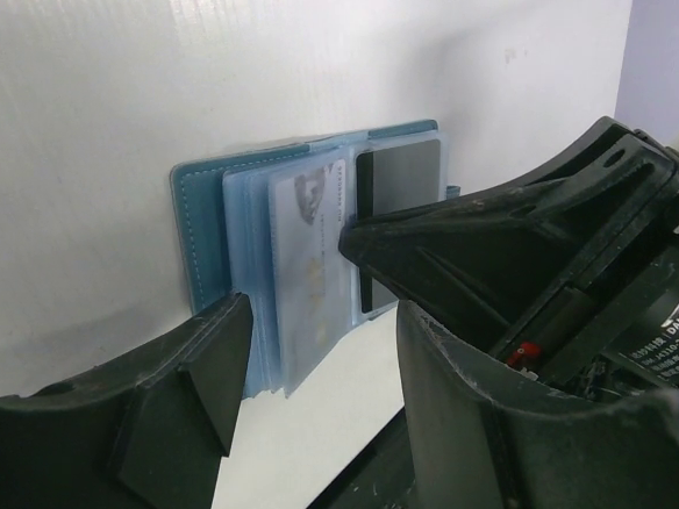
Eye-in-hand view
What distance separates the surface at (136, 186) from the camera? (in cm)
14.4
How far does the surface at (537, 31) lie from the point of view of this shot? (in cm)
32.4
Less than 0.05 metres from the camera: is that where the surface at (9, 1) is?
no
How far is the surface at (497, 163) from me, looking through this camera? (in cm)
32.9
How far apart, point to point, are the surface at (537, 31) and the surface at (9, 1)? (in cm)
32.4
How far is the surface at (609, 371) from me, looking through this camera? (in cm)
18.4
